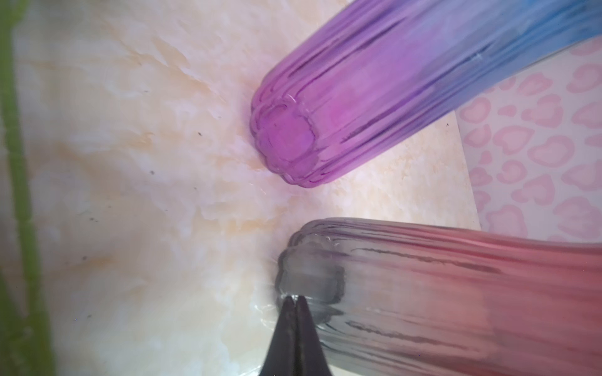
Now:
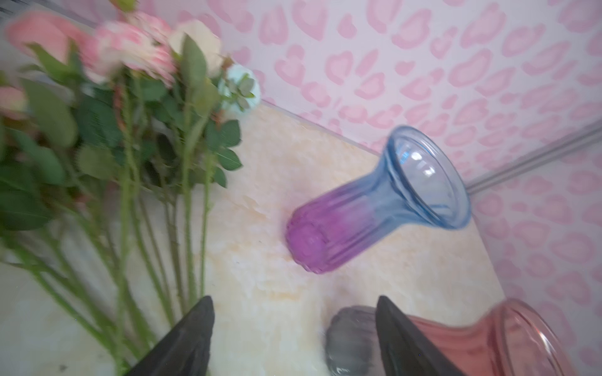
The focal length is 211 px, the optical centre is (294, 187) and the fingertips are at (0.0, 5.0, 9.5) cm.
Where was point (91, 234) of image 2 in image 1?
out of view
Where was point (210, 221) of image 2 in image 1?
[65, 79]
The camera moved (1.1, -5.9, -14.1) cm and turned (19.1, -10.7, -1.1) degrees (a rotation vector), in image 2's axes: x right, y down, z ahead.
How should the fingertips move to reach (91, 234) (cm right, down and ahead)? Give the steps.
Same point in image 1: out of view, so can't triangulate
Depth by eye ≈ 21.4 cm
Right of the camera ≈ -20.7 cm
Down from the camera ≈ 4.5 cm
From the fingertips = (right, down, depth) - fingertips = (-20.7, 4.5, 21.4) - (0.0, 5.0, 9.5) = (-20.7, -0.5, 11.9) cm
Between the fingers? no
